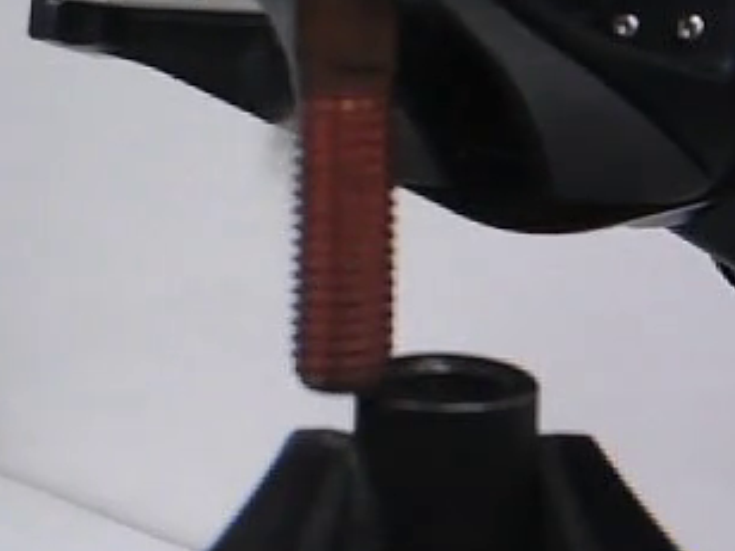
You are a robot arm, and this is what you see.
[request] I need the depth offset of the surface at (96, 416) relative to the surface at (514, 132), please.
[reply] In this image, the surface at (96, 416) is behind the surface at (514, 132) by roughly 26.3 in.
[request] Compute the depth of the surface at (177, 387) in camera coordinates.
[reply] The depth of the surface at (177, 387) is 31.1 in.
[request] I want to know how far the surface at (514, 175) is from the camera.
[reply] Relative to the camera, the surface at (514, 175) sits at a depth of 6.1 in.
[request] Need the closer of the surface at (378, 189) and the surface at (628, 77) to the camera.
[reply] Depth-wise, of the surface at (378, 189) and the surface at (628, 77), the nearer is the surface at (378, 189).
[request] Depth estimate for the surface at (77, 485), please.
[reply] The distance from the camera to the surface at (77, 485) comes out to 33.0 in.
